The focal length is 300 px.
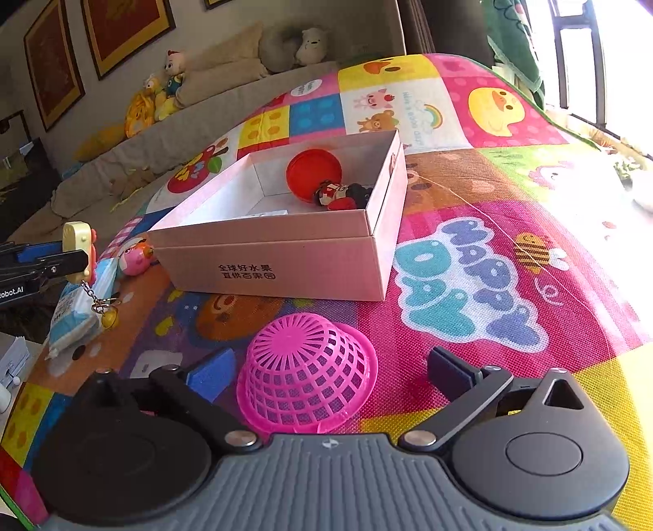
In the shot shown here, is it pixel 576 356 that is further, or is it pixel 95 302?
pixel 95 302

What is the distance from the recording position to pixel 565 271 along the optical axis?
0.585ft

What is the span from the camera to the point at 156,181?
1.261 m

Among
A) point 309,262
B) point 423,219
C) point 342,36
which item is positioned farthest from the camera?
point 342,36

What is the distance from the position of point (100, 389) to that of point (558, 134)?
0.649 metres

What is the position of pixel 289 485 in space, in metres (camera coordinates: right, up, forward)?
(-0.007, -0.036, 0.043)

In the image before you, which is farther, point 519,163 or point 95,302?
point 519,163

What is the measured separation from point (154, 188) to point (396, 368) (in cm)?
133.5

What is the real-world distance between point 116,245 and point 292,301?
0.413 metres

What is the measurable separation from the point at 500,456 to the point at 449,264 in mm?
186

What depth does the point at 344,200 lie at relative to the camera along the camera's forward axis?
11.13 inches

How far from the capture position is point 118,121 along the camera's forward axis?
1424 millimetres

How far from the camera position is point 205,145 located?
1.259 m

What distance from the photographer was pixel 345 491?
0.139 ft

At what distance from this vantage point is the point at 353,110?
49.0cm

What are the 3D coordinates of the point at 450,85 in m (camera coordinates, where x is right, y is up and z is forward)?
(0.227, 0.356, 0.460)

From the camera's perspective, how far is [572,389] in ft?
0.218

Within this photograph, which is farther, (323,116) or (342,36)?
(342,36)

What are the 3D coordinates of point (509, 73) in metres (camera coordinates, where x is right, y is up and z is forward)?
(0.866, 0.974, 1.037)

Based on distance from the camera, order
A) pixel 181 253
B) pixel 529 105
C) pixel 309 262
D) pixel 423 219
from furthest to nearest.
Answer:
pixel 529 105, pixel 423 219, pixel 181 253, pixel 309 262

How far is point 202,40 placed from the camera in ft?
3.668

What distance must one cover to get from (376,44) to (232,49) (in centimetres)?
66.6

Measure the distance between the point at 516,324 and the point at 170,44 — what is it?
1889mm
